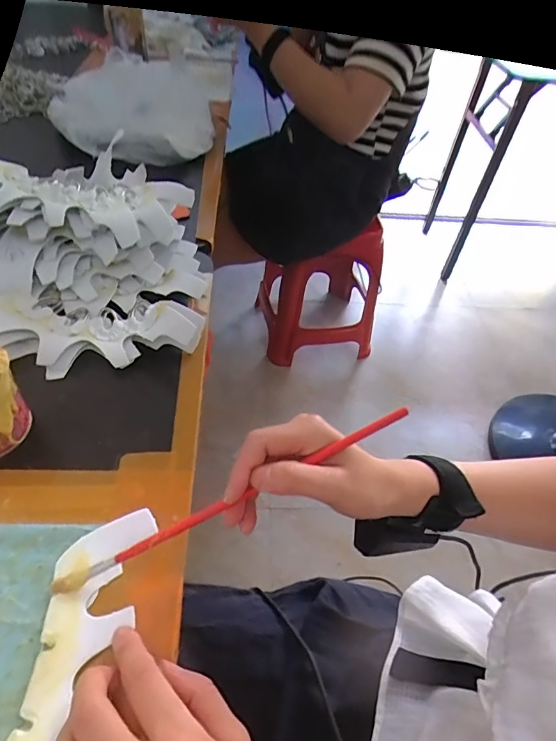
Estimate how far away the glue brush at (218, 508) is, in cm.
29.2
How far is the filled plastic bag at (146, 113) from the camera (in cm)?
67.9
